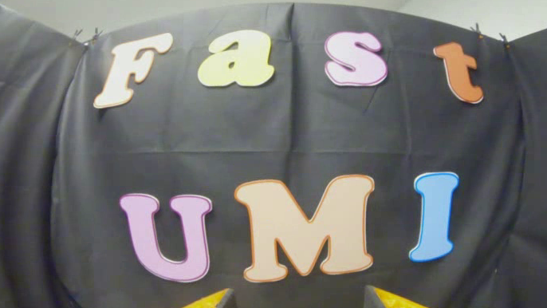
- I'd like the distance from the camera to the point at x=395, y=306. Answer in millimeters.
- approx. 94 millimeters
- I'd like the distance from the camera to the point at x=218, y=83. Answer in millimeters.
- approx. 730 millimeters
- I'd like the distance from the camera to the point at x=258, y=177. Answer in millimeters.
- approx. 668 millimeters
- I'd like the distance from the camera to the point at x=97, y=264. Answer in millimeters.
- approx. 650 millimeters
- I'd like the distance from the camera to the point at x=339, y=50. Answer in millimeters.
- approx. 729 millimeters
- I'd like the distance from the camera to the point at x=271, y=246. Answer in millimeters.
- approx. 635 millimeters
